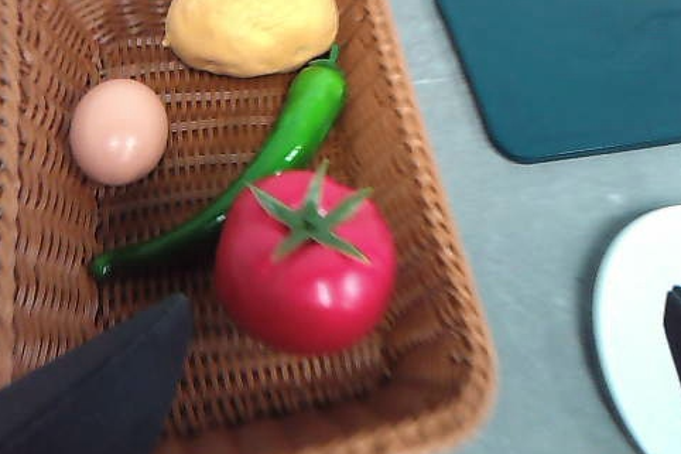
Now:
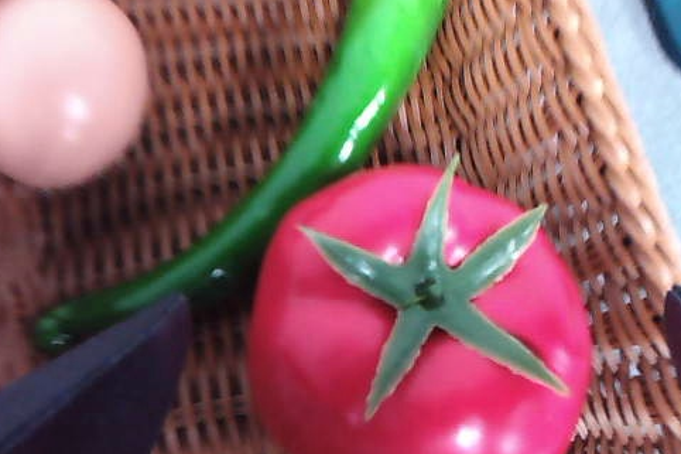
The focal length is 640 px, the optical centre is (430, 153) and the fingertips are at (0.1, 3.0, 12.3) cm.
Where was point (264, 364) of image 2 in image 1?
[224, 264]
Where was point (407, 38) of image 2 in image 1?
[318, 116]
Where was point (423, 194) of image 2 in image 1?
[309, 180]
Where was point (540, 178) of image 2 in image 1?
[390, 197]
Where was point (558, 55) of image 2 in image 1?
[398, 127]
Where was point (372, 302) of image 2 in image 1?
[279, 225]
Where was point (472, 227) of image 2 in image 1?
[335, 197]
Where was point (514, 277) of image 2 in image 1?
[355, 222]
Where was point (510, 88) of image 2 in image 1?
[376, 148]
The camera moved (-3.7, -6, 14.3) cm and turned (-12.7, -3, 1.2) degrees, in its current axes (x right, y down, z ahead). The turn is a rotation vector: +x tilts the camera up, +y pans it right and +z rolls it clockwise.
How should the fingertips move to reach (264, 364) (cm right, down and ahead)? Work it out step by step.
Same point in image 1: (224, 264)
Lens distortion: small
With the camera's turn undone = (224, 264) rotated by (12.7, 3, -1.2) degrees = (264, 124)
Shift in y = 124 - 364 = -240 px
Pixels from centre = 124 - 153 = -29 px
Depth = (focal length × move down - pixels from centre × move ahead) / shift = (640 × (-6) - (-29) × 14.3) / (-240) = (-3840 - (-414.7)) / (-240) = -3425.3 / (-240) = 14.3 cm
Right of the camera = (x - centre x) × depth / focal length = (264 - 430) × 14.3 / 640 = -3.7 cm
Down from the camera = (y - centre y) × depth / focal length = (364 - 153) × 14.3 / 640 = 4.7 cm
From the fingertips = (right, down, depth) - fingertips = (-3.7, 4.7, 14.3) - (0.1, 3.0, 12.3) = (-3.8, 1.7, 2.0) cm
Between the fingers? no
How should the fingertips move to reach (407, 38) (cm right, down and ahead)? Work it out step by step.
Same point in image 1: (318, 116)
Lens distortion: small
With the camera's turn undone = (318, 116) rotated by (12.7, 3, -1.2) degrees = (347, -28)
Shift in y = -28 - 38 = -66 px
Pixels from centre = -28 - 153 = -181 px
Depth = (focal length × move down - pixels from centre × move ahead) / shift = (640 × (-6) - (-181) × 14.3) / (-66) = (-3840 - (-2588.3)) / (-66) = -1251.7 / (-66) = 19.0 cm
Right of the camera = (x - centre x) × depth / focal length = (407 - 430) × 19.0 / 640 = -0.7 cm
Down from the camera = (y - centre y) × depth / focal length = (38 - 153) × 19.0 / 640 = -3.4 cm
From the fingertips = (right, down, depth) - fingertips = (-0.7, -3.4, 19.0) - (0.1, 3.0, 12.3) = (-0.8, -6.4, 6.7) cm
Between the fingers? no
